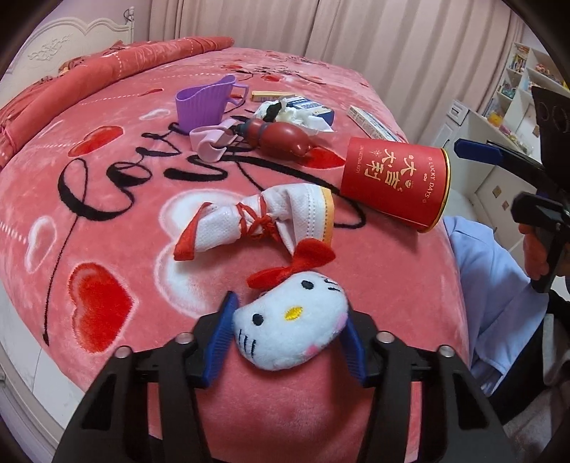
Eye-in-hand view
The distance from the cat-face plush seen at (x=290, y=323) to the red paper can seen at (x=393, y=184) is 4.6 in.
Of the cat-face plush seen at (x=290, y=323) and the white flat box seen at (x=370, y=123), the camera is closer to the cat-face plush.
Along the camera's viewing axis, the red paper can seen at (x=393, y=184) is 5.3 in out.
